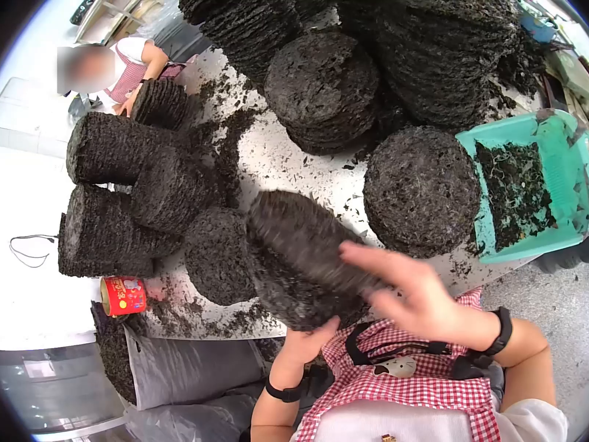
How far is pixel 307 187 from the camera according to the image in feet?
1.559

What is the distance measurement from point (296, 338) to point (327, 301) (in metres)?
0.066

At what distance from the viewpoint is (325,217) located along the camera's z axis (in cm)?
33.5

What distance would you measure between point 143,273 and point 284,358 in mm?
671

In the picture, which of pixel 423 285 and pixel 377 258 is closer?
pixel 423 285

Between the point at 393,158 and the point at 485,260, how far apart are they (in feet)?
0.849

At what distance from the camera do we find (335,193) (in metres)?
0.447

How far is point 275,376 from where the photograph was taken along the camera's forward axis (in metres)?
0.285

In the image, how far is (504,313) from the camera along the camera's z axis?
17.6 centimetres

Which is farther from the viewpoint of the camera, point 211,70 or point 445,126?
point 211,70

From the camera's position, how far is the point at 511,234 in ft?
0.902

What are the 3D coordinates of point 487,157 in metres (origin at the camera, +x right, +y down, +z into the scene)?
(0.360, -0.126, 0.297)

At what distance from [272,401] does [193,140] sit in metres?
0.725

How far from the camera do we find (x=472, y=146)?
1.037ft

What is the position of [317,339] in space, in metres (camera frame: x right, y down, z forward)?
(0.027, 0.148, 0.254)

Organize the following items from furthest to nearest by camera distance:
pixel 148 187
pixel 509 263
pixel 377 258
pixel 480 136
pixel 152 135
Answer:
pixel 152 135
pixel 148 187
pixel 480 136
pixel 509 263
pixel 377 258

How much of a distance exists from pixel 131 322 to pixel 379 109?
1.187 metres

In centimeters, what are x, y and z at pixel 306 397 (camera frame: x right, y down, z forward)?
(1.6, 31.5, 31.5)

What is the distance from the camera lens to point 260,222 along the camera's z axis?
22.2cm

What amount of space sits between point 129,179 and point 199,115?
0.329 metres

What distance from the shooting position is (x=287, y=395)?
286 millimetres

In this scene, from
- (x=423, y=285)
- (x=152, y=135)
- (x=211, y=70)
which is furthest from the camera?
(x=211, y=70)
